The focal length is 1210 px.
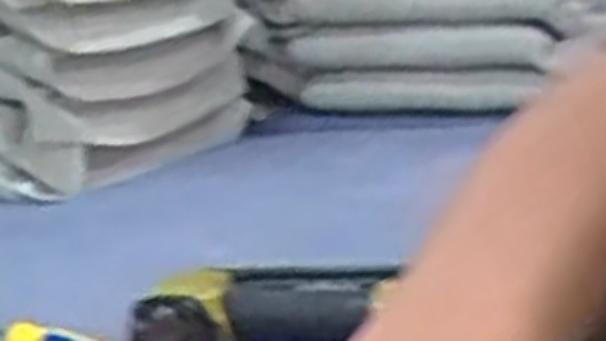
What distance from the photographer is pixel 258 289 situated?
0.761 metres

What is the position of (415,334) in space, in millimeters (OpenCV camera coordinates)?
(29, 43, 313)

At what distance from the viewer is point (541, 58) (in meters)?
1.682

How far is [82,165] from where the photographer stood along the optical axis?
134.3cm

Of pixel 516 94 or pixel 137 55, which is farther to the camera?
pixel 516 94

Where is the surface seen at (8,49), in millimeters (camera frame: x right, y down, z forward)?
(-308, -126, 1273)

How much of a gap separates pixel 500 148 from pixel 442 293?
0.099m

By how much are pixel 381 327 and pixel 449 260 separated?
1.98 inches

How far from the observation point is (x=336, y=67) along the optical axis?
5.584ft

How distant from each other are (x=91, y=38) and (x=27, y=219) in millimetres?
265

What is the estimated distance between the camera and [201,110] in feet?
5.085

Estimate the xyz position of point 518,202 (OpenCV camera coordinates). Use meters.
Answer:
(0.069, 0.010, 0.387)

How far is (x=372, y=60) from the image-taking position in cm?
170.1

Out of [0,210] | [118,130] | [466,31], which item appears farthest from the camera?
[466,31]

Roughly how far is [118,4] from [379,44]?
415 millimetres

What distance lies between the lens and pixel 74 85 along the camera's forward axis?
1350mm

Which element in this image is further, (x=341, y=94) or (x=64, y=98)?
(x=341, y=94)

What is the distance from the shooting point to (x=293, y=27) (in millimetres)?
1695

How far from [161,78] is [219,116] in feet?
0.401

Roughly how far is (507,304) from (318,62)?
4.555ft

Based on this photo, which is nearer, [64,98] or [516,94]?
[64,98]

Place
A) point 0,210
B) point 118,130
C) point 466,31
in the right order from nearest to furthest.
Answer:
point 0,210
point 118,130
point 466,31

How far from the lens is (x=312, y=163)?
154.8 cm
